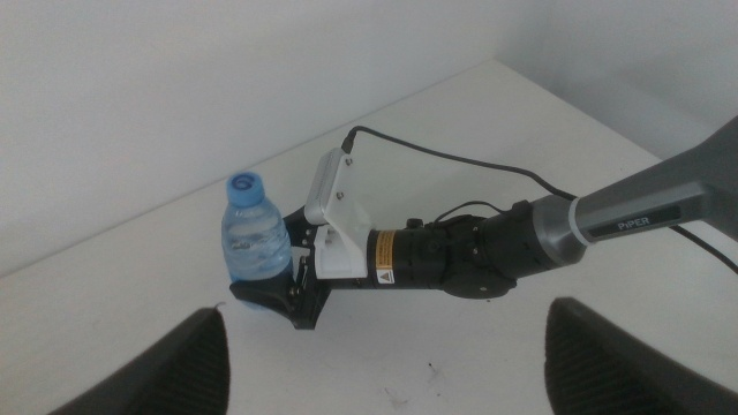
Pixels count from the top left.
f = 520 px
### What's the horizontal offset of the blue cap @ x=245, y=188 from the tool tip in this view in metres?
left by 0.110

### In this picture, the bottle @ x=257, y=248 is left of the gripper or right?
left

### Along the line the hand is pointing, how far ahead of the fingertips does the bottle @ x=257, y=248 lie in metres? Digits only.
0.318

